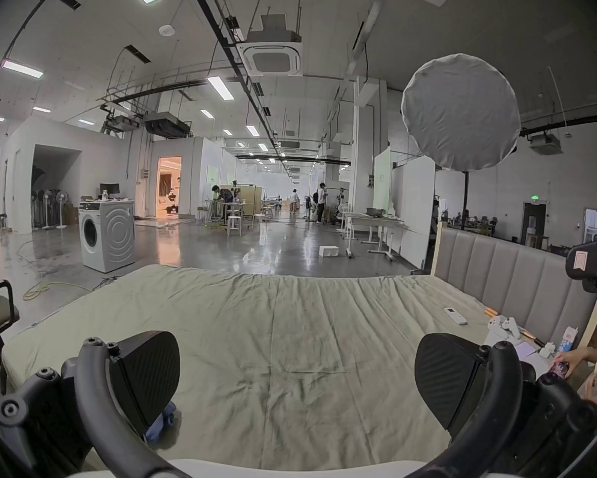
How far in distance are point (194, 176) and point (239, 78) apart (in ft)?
13.168

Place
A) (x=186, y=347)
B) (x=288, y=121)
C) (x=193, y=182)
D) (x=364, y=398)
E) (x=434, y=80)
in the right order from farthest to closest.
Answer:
(x=288, y=121) → (x=193, y=182) → (x=434, y=80) → (x=186, y=347) → (x=364, y=398)

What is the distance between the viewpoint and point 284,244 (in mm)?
4517

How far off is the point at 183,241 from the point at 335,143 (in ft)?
21.591

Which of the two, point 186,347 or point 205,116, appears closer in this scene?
point 186,347

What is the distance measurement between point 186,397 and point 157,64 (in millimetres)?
7947

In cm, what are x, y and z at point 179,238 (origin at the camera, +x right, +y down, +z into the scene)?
(-263.2, 1.7, 427.8)

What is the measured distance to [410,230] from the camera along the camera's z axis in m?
3.289

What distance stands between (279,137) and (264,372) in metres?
8.992

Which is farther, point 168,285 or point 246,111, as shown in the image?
point 246,111

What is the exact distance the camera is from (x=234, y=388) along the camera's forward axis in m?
0.429

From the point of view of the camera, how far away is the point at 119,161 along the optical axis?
547.1 cm

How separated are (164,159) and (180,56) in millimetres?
3800

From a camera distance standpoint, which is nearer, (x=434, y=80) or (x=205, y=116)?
(x=434, y=80)

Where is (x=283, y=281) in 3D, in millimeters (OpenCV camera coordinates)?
(-85, 239, 1178)

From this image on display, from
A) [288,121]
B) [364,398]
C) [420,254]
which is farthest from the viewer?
[288,121]

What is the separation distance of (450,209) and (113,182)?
13.465 metres

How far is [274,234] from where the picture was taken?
551.2 cm

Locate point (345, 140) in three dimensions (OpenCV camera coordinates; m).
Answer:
(1.788, -3.670, 7.332)

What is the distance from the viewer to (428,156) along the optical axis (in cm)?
130.7

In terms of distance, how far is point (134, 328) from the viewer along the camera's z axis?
56.4cm

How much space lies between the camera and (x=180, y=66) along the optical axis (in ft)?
14.438

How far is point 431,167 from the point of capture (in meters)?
2.570
